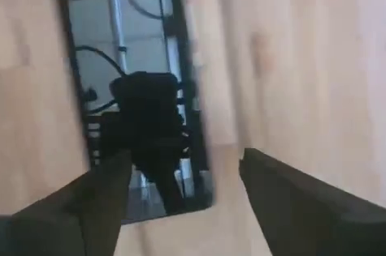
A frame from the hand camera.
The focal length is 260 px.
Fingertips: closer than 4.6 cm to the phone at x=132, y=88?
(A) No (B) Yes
(A)
